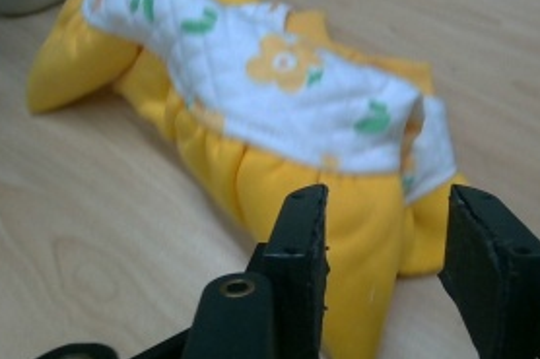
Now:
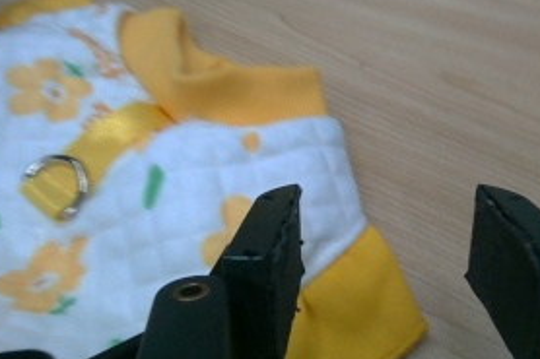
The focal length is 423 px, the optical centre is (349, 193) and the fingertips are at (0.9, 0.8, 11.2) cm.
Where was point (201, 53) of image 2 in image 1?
[341, 46]
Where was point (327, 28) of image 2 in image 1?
[426, 40]
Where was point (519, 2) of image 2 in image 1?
out of view
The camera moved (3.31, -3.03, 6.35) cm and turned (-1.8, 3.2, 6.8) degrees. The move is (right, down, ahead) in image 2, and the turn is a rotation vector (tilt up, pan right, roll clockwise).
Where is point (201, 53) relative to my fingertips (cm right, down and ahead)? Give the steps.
Same point in image 1: (341, 46)
Lens distortion: small
Corrected for the turn = (341, 46) rotated by (1.8, -3.2, -6.8) degrees = (299, 34)
Shift in x = 299 - 201 = 98 px
Pixels from centre = 299 - 349 = -50 px
Depth = (focal length * move right - pixels from centre * move ahead) / shift = (423 * 3.31 - (-50) * 6.35) / 98 = (1400.13 - (-317.5)) / 98 = 1717.63 / 98 = 17.5 cm
Right of the camera = (x - centre x) * depth / focal length = (201 - 349) * 17.5 / 423 = -6.1 cm
Down from the camera = (y - centre y) * depth / focal length = (53 - 193) * 17.5 / 423 = -5.8 cm
Offset = (right, down, depth) - fingertips = (-6.1, -5.8, 17.5) - (0.9, 0.8, 11.2) = (-7.0, -6.6, 6.3) cm
Between the fingers? no
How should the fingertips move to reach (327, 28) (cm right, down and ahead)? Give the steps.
Same point in image 1: (426, 40)
Lens distortion: small
Corrected for the turn = (426, 40) rotated by (1.8, -3.2, -6.8) degrees = (383, 19)
Shift in x = 383 - 327 = 56 px
Pixels from centre = 383 - 349 = 34 px
Depth = (focal length * move right - pixels from centre * move ahead) / shift = (423 * 3.31 - 34 * 6.35) / 56 = (1400.13 - 215.9) / 56 = 1184.23 / 56 = 21.1 cm
Right of the camera = (x - centre x) * depth / focal length = (327 - 349) * 21.1 / 423 = -1.1 cm
Down from the camera = (y - centre y) * depth / focal length = (28 - 193) * 21.1 / 423 = -8.2 cm
Offset = (right, down, depth) - fingertips = (-1.1, -8.2, 21.1) - (0.9, 0.8, 11.2) = (-2.0, -9.0, 9.9) cm
Between the fingers? no
